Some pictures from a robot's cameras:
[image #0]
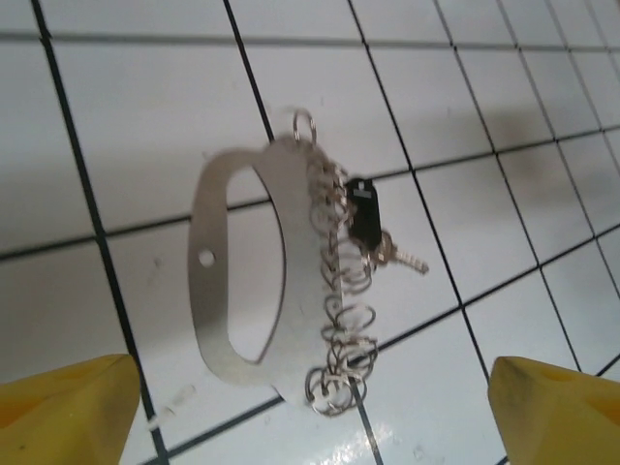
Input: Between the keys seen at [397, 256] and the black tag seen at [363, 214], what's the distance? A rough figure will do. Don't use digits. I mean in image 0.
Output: thirty-five millimetres
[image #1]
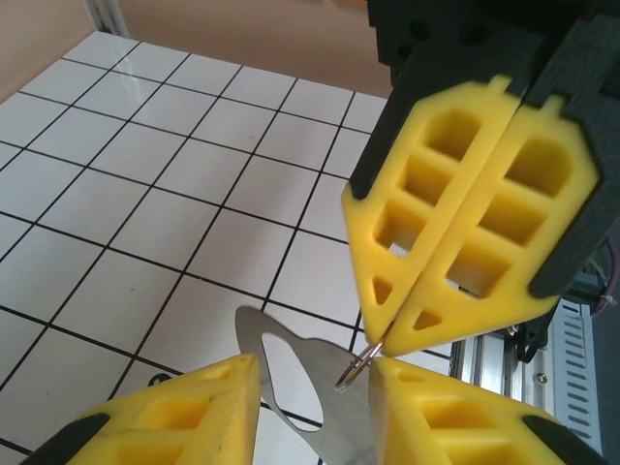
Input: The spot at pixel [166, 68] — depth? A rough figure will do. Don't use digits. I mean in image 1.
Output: six hundred forty-five millimetres
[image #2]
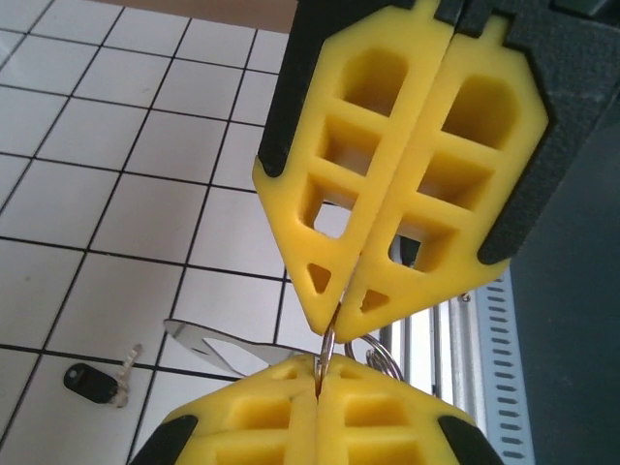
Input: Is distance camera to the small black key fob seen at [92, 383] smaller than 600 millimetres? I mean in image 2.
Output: yes
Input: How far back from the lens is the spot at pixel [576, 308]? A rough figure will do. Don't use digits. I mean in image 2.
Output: four hundred three millimetres
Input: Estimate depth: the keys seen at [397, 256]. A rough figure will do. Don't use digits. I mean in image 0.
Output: two hundred forty-six millimetres
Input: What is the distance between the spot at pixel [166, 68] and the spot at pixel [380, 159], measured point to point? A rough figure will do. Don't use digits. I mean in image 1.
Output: six hundred sixty-eight millimetres
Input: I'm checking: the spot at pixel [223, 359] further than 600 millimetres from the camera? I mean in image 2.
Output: no
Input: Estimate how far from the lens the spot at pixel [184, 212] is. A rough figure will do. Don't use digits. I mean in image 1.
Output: four hundred seventy-five millimetres
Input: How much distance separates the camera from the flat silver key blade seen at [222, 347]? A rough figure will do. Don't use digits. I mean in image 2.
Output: three hundred fifty-two millimetres
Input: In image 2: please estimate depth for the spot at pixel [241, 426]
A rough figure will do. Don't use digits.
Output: seventy-one millimetres
